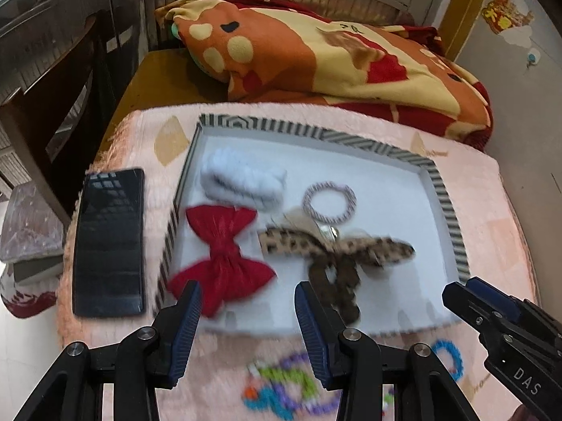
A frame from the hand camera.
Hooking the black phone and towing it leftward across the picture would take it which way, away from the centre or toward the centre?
Away from the centre.

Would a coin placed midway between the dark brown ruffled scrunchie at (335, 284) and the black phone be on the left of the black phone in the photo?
No.

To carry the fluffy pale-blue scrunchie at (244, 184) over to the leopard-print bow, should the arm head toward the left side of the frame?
No.

